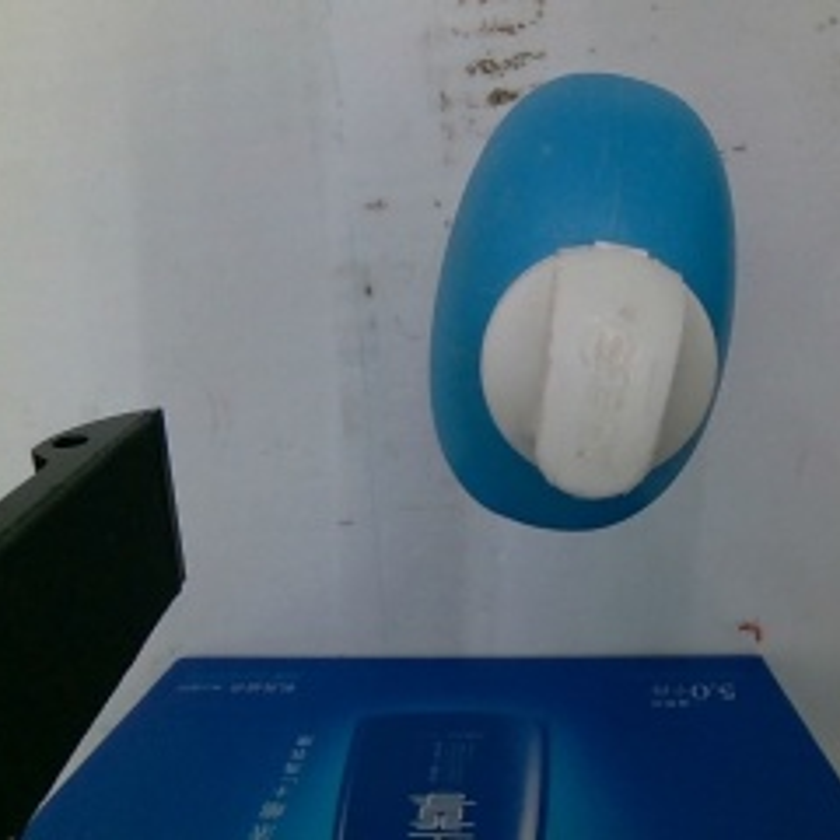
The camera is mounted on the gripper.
38mm: is the smooth blue rubber bulb at (x=589, y=260) wider than that? Return a boolean. True
how long the smooth blue rubber bulb at (x=589, y=260) is? Tell me briefly. 81mm.
Need depth of the smooth blue rubber bulb at (x=589, y=260) from the camera. Tell me briefly. Around 103mm.
